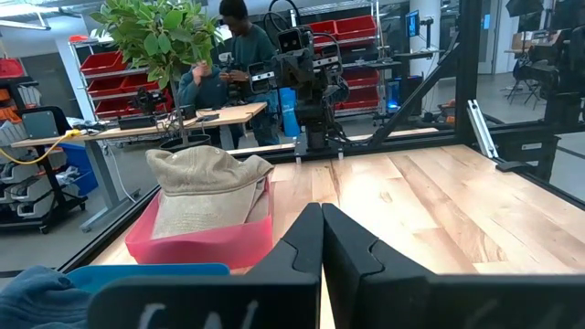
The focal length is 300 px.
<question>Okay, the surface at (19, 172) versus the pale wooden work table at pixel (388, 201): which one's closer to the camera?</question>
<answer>the pale wooden work table at pixel (388, 201)</answer>
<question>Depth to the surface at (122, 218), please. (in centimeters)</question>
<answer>57.4 cm</answer>
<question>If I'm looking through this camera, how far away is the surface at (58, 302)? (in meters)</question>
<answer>0.271 m</answer>
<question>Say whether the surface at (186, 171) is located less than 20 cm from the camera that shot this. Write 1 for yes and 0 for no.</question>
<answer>0</answer>
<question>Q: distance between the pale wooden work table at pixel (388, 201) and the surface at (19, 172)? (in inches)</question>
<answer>124.8 in</answer>
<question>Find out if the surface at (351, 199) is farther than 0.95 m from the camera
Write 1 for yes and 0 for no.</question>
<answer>0</answer>
